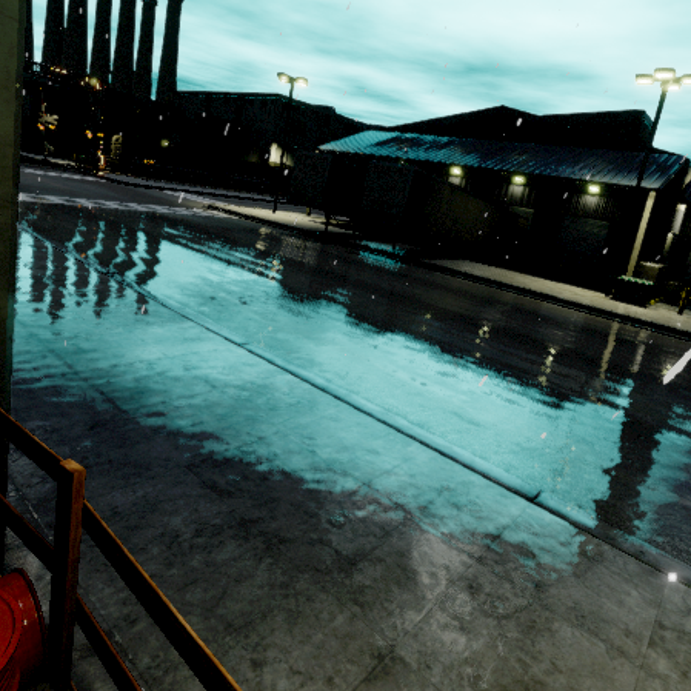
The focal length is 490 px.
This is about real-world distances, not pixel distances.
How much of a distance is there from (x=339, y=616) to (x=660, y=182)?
27.8m

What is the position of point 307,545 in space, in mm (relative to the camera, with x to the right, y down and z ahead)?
(-304, 1579, 4211)

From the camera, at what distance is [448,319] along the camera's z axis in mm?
13922

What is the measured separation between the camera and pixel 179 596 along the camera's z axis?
3566 millimetres

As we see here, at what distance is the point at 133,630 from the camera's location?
10.8ft

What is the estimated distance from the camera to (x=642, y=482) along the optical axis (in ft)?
22.1

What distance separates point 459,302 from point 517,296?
15.6 feet

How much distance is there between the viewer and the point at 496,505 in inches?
204

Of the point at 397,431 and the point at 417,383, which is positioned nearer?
the point at 397,431

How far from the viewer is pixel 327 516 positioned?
15.1 ft

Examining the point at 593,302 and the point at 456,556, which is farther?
the point at 593,302

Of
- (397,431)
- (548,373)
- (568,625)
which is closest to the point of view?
(568,625)

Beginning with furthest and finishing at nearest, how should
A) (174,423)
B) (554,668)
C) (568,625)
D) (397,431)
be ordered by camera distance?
(397,431) > (174,423) > (568,625) > (554,668)

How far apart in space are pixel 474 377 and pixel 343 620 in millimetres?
6602

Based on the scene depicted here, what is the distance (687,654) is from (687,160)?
31.5 metres

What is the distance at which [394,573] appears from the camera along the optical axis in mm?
4086

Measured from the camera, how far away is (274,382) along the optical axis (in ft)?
23.4

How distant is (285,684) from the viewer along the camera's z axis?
10.3 feet

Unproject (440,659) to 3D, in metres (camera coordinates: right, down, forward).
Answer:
(0.62, 2.00, 3.45)

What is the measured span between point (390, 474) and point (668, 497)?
12.6 ft

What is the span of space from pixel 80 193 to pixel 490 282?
81.6 ft

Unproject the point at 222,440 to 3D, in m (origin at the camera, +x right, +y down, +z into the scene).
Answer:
(-1.31, 0.98, 5.46)

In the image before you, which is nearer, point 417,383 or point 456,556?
point 456,556
